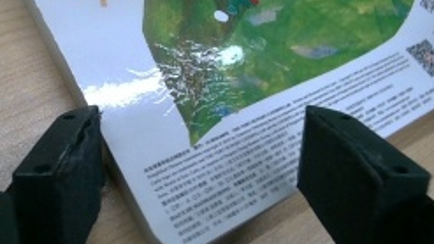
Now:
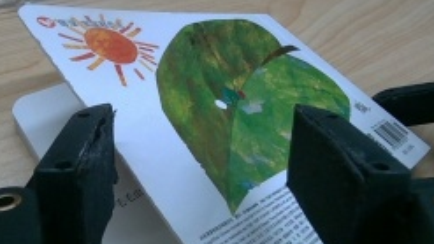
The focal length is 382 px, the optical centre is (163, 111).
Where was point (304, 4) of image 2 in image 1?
out of view
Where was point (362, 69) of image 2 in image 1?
out of view
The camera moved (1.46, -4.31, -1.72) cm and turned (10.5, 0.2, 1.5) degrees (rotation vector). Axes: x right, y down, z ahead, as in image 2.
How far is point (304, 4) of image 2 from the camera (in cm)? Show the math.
Match in image 1: out of view, so can't triangulate
Depth by eye ~ 31.4 cm
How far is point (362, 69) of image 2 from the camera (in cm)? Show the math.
Match in image 1: out of view, so can't triangulate
Depth by eye ~ 27.0 cm
